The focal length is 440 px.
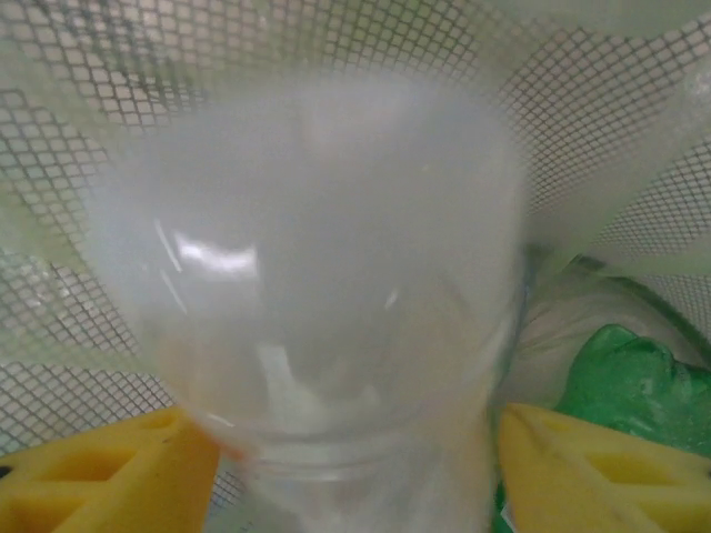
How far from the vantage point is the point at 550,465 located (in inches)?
2.78

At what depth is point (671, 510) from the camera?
5.8 centimetres

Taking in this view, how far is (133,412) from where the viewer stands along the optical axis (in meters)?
0.134

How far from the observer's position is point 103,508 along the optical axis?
55mm

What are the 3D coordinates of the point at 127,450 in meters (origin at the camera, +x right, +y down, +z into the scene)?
(-0.037, 0.030, 0.071)

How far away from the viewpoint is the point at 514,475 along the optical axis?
8.6 centimetres

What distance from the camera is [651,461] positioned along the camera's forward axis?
68mm

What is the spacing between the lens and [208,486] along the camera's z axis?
89 mm

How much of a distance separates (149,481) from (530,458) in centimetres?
6.4

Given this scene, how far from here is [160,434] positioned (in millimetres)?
74

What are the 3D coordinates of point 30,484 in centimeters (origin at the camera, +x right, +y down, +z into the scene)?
(-4.5, 3.0, 6.0)

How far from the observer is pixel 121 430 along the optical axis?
0.249ft

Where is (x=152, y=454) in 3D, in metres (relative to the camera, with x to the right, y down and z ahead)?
(-0.031, 0.030, 0.068)
